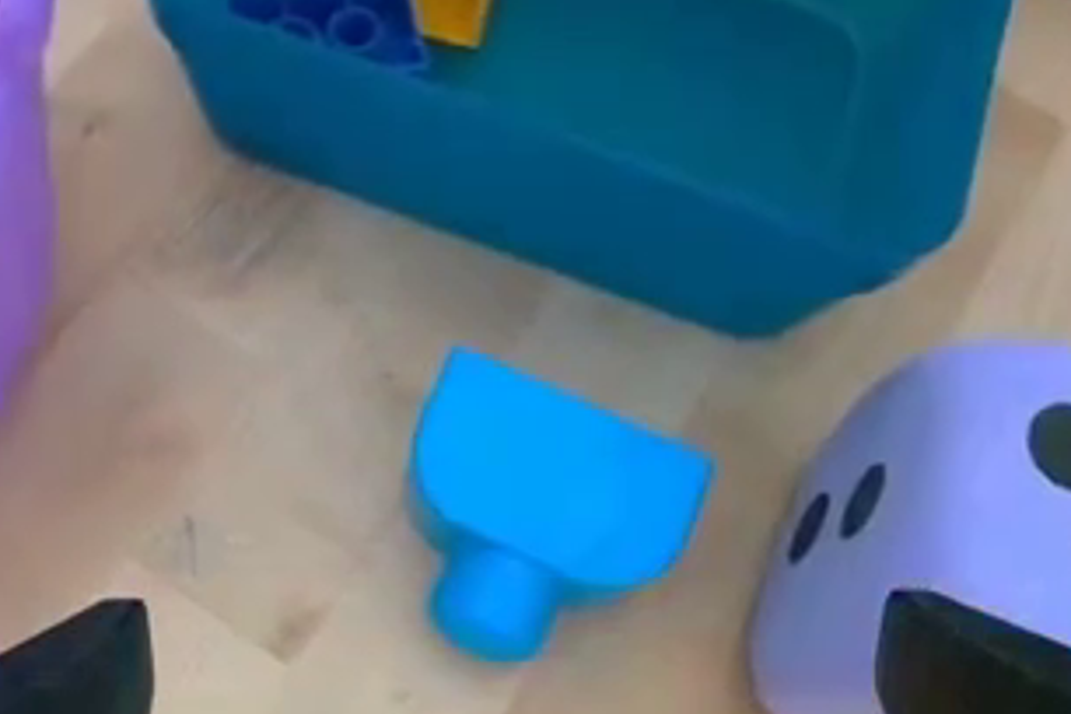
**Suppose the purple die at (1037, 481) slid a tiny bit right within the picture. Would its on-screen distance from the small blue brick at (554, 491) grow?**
yes

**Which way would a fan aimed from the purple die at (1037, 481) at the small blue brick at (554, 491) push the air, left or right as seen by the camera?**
left

